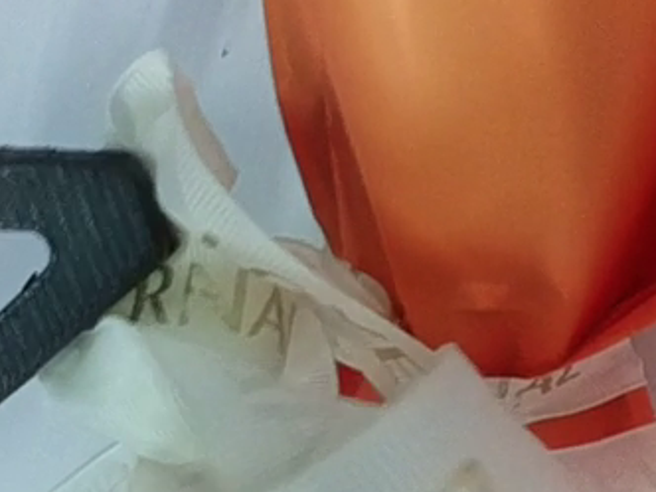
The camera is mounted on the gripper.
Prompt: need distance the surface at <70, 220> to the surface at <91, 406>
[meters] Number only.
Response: 0.028

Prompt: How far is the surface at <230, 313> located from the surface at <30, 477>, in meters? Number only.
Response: 0.226

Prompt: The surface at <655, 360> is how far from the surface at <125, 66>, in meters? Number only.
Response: 0.223

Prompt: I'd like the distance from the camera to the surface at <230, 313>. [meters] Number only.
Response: 0.092

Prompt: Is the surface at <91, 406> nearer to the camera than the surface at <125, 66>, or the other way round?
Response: surface at <91, 406>

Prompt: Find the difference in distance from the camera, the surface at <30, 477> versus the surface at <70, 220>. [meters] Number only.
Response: 0.177

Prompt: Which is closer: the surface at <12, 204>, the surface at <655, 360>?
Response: surface at <12, 204>

